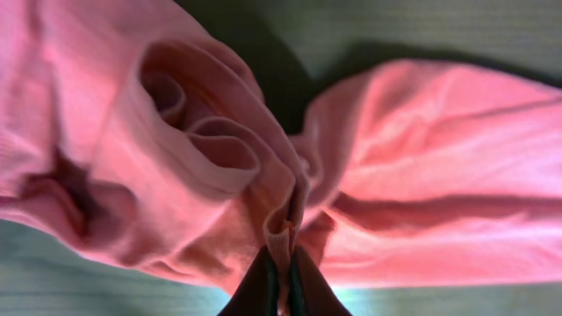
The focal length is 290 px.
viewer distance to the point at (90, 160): 146 mm
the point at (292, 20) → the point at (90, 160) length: 131 mm
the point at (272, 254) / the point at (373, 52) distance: 136 mm
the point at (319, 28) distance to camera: 160 mm
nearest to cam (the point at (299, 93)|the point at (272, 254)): the point at (272, 254)
